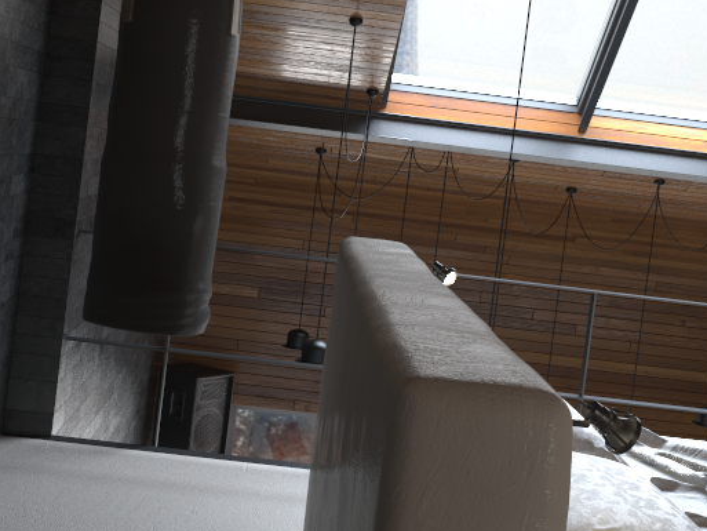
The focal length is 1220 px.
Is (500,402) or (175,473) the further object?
(175,473)

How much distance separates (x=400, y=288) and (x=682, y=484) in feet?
3.47

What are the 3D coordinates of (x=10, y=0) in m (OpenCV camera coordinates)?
(-1.25, -0.96, 4.39)

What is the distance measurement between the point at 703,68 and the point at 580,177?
1.24m

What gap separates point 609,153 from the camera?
7.81m

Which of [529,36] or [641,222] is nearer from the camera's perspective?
[529,36]

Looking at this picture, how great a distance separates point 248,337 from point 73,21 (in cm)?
513

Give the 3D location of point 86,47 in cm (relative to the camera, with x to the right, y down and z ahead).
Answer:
(-115, -94, 520)

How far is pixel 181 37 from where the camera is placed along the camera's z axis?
414 cm

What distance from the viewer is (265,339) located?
10.1 m

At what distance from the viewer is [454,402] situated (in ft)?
5.32

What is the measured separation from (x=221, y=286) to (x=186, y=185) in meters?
5.82

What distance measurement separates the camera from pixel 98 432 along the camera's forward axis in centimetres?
682

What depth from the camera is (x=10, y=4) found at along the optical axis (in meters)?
4.40

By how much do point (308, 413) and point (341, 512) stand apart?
27.5 feet

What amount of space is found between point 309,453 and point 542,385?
9.10 m

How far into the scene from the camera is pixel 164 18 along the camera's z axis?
413cm

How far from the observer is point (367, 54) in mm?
6942

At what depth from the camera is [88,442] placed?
5403mm

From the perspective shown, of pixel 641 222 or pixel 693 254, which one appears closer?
pixel 641 222

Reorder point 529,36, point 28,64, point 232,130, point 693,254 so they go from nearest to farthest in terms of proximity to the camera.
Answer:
point 28,64 → point 529,36 → point 232,130 → point 693,254

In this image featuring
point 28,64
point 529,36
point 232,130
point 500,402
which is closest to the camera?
point 500,402

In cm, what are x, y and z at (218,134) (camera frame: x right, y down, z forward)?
(-48, -46, 430)
